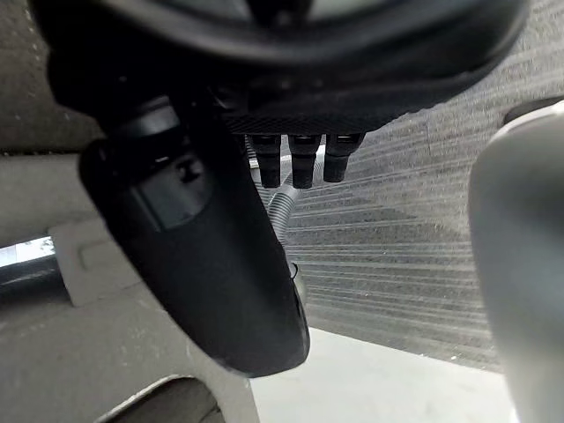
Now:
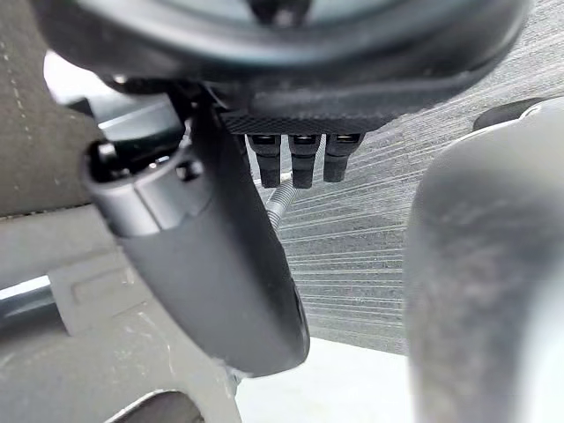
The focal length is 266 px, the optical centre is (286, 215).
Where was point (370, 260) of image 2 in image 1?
[379, 254]
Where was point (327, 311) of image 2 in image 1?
[330, 303]
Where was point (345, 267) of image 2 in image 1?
[351, 259]
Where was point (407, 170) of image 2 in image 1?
[427, 162]
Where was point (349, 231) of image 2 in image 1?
[359, 223]
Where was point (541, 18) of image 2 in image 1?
out of view
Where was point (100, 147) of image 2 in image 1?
on the gripper
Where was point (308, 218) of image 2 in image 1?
[317, 208]
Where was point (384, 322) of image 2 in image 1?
[388, 318]
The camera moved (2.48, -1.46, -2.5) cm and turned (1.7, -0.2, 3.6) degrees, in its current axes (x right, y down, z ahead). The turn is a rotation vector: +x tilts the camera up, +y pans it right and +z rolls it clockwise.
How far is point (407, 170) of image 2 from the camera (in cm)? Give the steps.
In image 1: (427, 162)
Lens distortion: small
Corrected for the turn = (427, 162) rotated by (-1.7, 0.2, -3.6) degrees = (424, 161)
Disparity in x = 424 - 407 = 17 px
Pixels from centre = 424 - 286 = 138 px
Depth = (focal length × move right - pixels from centre × move ahead) / disparity = (266 × 2.48 - 138 × (-2.5)) / 17 = (659.68 - (-345)) / 17 = 1004.68 / 17 = 59.1 cm
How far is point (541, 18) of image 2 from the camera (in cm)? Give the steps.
In image 1: out of view, so can't triangulate
Depth by eye ≈ 41.7 cm
